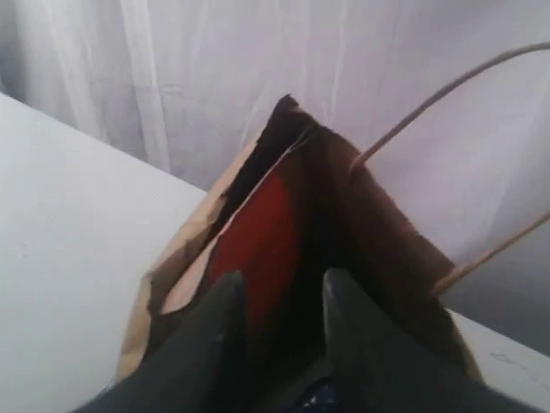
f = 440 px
If I'm looking through this camera, how far away is pixel <93, 122>?
~838mm
Which is nearer in depth, pixel <297, 35> or pixel <415, 246>?
pixel <415, 246>
Work out how much farther pixel <213, 173> lies from the camera than pixel <56, 206> does.
~169mm
Who's farther from the camera here, pixel <110, 112> or pixel <10, 268>?
pixel <110, 112>
